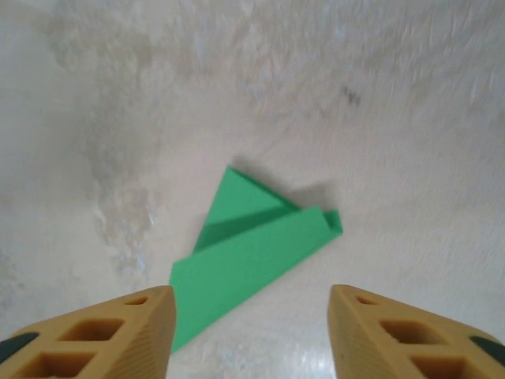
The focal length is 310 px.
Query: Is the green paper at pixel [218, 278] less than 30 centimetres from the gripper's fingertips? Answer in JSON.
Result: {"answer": true}
